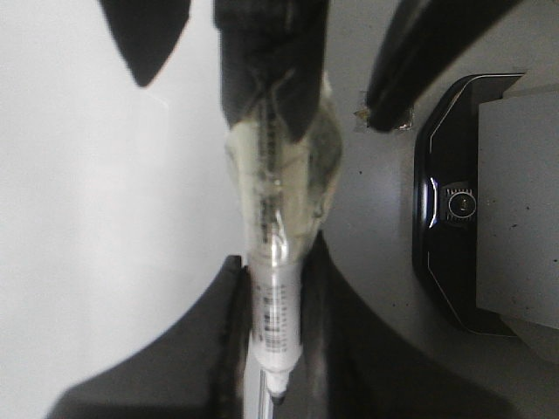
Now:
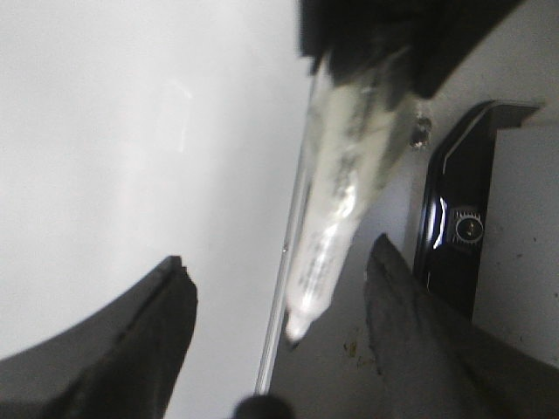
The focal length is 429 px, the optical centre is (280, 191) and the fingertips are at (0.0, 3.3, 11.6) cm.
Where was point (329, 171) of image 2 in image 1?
[255, 217]
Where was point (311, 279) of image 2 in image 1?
[271, 333]
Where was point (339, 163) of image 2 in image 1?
[261, 207]
